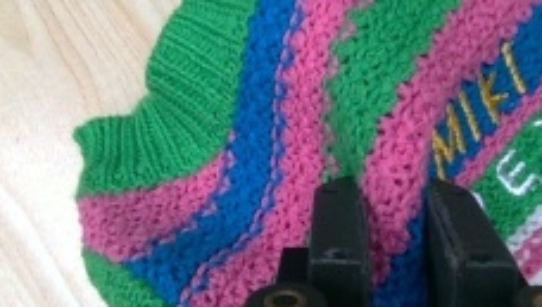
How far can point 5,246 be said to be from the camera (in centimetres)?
15.9

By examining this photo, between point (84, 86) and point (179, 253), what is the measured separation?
7.2cm

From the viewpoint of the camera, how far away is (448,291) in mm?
73

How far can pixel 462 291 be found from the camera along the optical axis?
0.07m

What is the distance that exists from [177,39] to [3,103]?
0.210 feet

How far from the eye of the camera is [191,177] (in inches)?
5.05

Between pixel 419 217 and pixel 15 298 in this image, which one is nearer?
pixel 419 217

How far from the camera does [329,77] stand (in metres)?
0.11

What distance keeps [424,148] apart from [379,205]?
1.4cm

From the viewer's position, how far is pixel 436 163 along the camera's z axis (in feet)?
0.33

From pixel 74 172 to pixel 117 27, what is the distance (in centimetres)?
4.6

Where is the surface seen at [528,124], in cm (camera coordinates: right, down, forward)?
(5.5, -0.6, 10.5)

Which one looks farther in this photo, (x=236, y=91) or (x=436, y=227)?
(x=236, y=91)

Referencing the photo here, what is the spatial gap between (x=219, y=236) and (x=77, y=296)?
0.06 metres

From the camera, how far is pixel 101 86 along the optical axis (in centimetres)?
16.3

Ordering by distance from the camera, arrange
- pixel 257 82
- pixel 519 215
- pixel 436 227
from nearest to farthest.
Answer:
1. pixel 436 227
2. pixel 519 215
3. pixel 257 82

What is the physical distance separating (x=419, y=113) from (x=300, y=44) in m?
0.03

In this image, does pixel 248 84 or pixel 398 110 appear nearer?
pixel 398 110

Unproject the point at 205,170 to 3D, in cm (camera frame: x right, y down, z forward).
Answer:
(-1.5, 0.4, 12.7)

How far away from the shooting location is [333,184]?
9.7cm

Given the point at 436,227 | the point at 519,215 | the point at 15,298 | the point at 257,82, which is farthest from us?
the point at 15,298

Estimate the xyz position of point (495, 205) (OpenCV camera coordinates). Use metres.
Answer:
(0.047, 0.011, 0.103)

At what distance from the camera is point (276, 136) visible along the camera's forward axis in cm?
11.9
